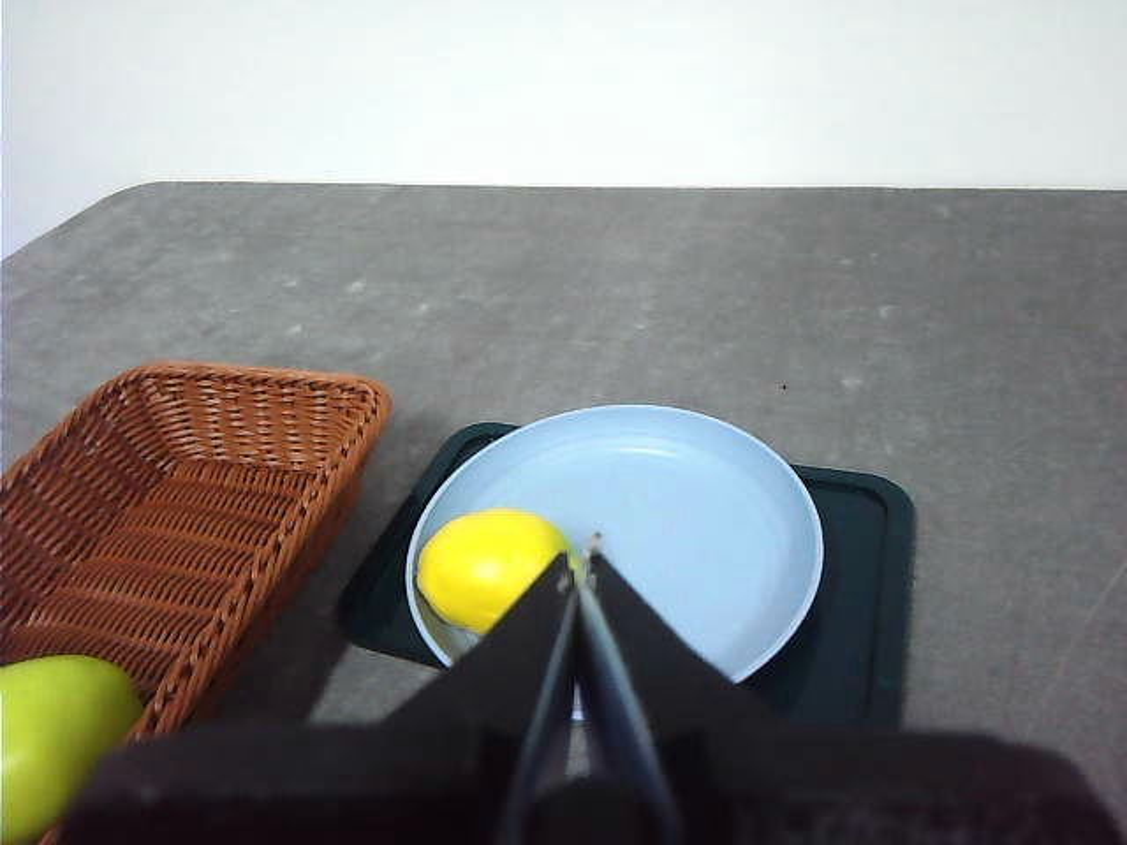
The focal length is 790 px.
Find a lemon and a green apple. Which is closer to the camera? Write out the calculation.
Lemon: at (486, 555), depth ≈ 34.7 cm
Green apple: at (67, 705), depth ≈ 29.9 cm
Compare the depths: 29.9 < 34.7
Closer: green apple
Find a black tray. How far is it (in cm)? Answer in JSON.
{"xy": [839, 669], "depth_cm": 34.2}
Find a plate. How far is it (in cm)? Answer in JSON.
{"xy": [707, 520], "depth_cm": 41.0}
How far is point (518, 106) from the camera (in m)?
0.755
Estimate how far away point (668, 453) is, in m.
0.445
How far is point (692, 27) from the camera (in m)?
0.663
